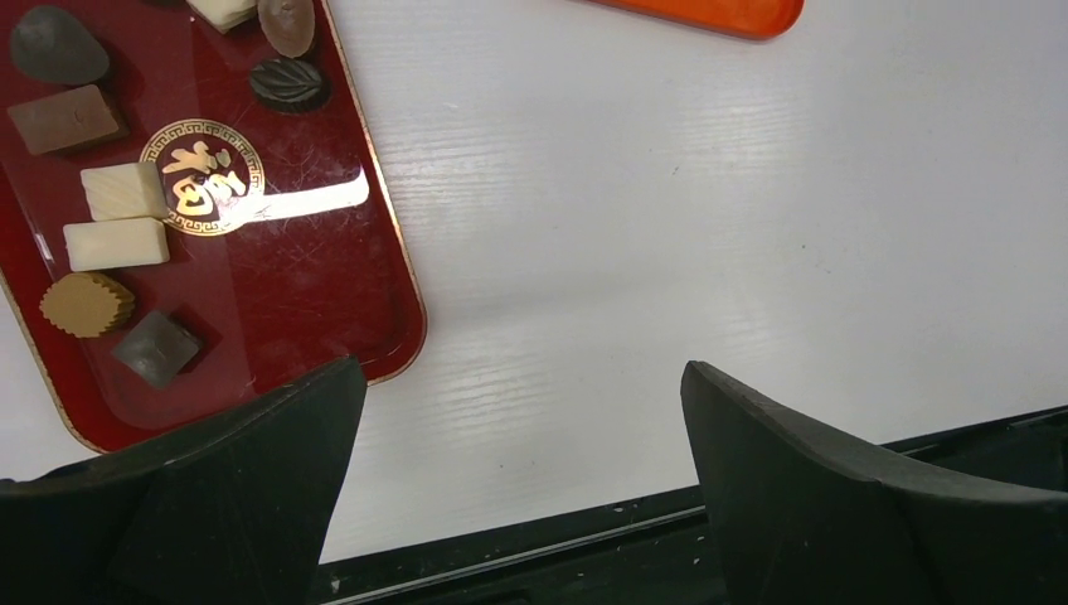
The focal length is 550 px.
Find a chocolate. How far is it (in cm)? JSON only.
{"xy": [68, 120], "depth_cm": 23.4}
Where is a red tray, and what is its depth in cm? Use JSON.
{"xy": [291, 290], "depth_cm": 27.5}
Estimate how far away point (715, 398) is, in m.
0.121
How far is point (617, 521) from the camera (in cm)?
33.3
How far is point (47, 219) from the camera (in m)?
0.248
